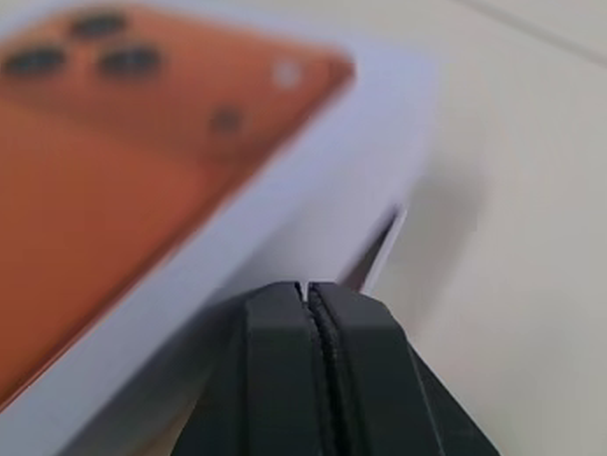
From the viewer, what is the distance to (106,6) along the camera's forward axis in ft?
0.474

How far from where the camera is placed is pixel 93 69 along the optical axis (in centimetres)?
12.5

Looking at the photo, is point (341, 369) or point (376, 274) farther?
point (376, 274)

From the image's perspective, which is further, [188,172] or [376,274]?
[376,274]

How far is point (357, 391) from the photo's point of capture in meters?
0.067

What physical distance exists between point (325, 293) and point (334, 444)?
0.025 meters

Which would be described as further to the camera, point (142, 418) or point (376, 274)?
point (376, 274)

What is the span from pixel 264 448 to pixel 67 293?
3.5 centimetres

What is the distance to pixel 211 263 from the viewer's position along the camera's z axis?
89 mm

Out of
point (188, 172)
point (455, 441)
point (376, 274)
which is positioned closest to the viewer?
point (455, 441)

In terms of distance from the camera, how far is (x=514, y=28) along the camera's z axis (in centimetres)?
24.9

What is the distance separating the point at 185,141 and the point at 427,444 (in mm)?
63

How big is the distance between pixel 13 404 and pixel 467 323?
11.6 cm

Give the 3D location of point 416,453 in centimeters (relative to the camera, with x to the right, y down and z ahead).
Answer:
(1.0, 2.0, 6.2)

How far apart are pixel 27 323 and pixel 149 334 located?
0.047 ft

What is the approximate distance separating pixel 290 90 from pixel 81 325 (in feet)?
0.191

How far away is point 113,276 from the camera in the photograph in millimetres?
84

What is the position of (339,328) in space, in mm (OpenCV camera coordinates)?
(4, 11, 77)

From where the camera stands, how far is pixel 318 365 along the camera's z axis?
0.073 meters

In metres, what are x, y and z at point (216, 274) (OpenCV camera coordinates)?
(-0.011, 0.006, 0.089)

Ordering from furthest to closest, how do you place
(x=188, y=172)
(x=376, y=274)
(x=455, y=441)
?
(x=376, y=274) → (x=188, y=172) → (x=455, y=441)

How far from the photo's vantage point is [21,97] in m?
0.118

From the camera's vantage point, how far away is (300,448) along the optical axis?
0.061 m
